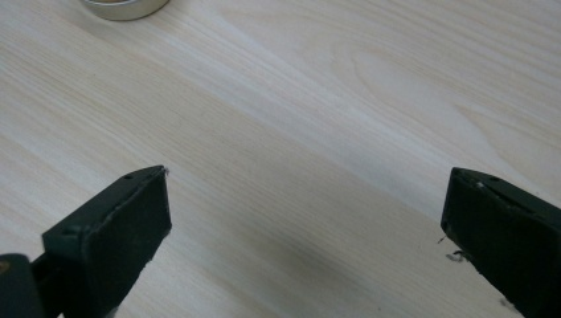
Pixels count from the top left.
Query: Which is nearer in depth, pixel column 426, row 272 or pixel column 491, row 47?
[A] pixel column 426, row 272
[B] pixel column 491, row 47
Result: [A] pixel column 426, row 272
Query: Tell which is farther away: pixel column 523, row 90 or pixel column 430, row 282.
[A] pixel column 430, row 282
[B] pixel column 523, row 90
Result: [B] pixel column 523, row 90
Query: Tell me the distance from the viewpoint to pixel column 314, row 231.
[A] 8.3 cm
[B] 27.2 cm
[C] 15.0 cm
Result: [C] 15.0 cm
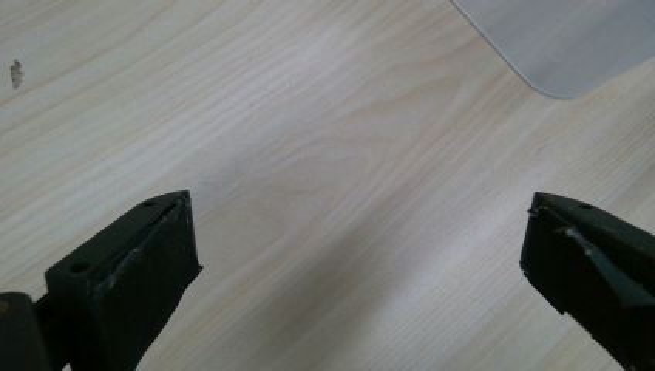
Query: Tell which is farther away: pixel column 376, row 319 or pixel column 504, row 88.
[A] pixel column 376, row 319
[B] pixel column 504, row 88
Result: [B] pixel column 504, row 88
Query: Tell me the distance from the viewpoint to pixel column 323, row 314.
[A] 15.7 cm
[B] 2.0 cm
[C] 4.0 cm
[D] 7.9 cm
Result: [A] 15.7 cm
